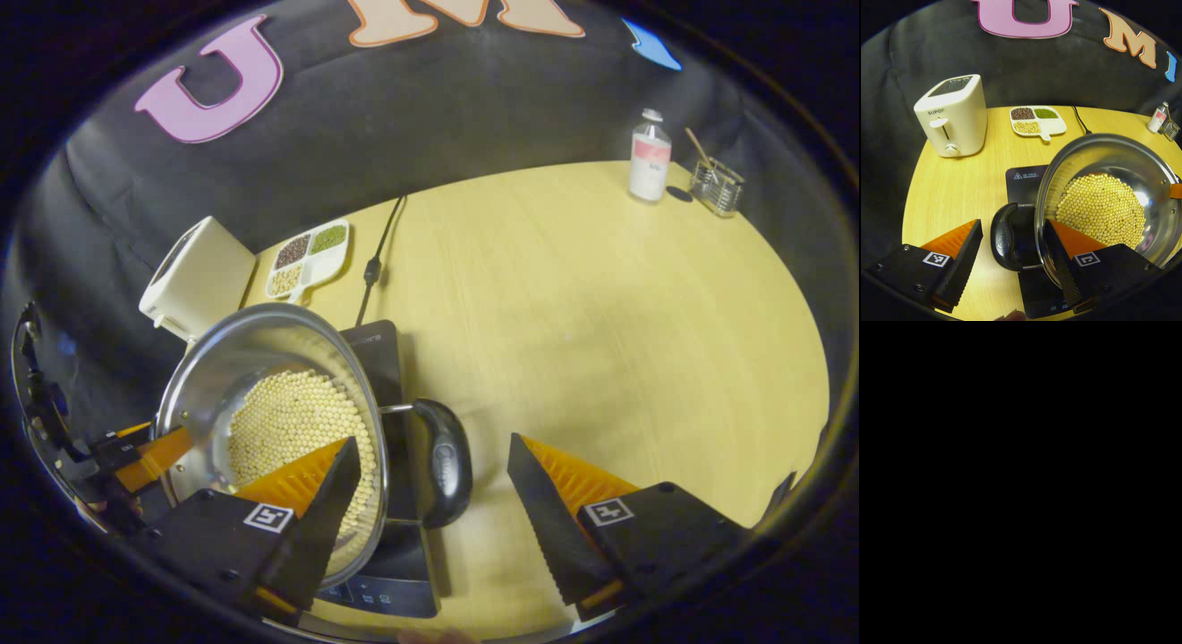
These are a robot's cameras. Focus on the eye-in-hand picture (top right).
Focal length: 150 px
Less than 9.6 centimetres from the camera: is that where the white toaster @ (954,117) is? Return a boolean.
False
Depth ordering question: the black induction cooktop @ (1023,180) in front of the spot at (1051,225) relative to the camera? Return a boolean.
False
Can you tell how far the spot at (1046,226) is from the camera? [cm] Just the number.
12.7
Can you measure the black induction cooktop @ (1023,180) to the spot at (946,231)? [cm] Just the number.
17.3
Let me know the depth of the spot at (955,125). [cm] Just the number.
23.1
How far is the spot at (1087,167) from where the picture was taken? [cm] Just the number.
20.9
